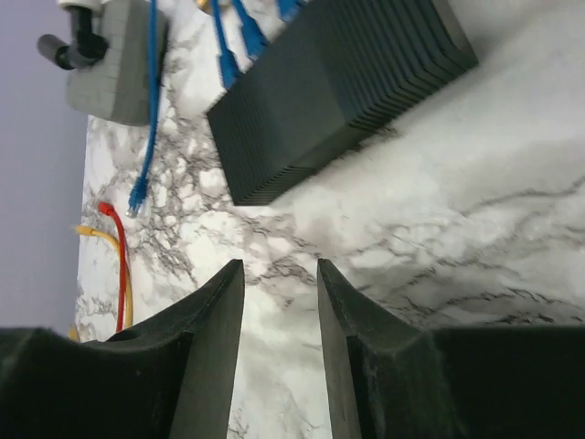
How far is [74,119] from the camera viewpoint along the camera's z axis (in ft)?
1.961

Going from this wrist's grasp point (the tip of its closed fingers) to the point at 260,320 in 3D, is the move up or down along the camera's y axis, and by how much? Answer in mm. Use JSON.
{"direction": "down", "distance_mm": 44}

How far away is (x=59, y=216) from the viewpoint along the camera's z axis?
58.0 centimetres

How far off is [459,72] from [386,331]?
0.379 ft

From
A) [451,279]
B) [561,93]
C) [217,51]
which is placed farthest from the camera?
[217,51]

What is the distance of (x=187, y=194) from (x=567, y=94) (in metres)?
0.265

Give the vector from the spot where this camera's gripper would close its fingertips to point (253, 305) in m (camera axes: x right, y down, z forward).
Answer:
(-0.021, 0.036, 0.087)

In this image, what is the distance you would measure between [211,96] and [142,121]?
0.120 metres

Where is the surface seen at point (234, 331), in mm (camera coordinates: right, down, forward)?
(-21, 38, 125)

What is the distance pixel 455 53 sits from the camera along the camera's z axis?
0.406 feet

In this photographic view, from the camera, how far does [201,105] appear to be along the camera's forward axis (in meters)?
0.301

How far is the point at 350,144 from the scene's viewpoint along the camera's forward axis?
178 millimetres

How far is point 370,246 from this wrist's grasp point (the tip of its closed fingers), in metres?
0.050

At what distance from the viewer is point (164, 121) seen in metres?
0.355

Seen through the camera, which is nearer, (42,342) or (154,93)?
(42,342)

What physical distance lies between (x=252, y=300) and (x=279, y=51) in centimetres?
15.0

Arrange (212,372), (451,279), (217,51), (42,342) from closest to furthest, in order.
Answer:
(42,342)
(212,372)
(451,279)
(217,51)

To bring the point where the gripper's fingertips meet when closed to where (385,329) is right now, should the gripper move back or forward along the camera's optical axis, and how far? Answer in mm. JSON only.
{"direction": "back", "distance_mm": 72}

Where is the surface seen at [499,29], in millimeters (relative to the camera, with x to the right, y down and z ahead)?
(79, -74, 137)

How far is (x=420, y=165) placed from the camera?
15.8 cm

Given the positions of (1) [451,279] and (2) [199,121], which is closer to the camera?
(1) [451,279]

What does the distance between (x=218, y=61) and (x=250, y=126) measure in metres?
0.067

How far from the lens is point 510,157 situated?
0.434 feet

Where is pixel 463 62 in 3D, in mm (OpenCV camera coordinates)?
(64, -60, 135)

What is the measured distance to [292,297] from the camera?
210mm

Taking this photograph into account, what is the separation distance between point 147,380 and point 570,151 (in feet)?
0.462

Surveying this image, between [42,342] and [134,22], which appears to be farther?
[134,22]
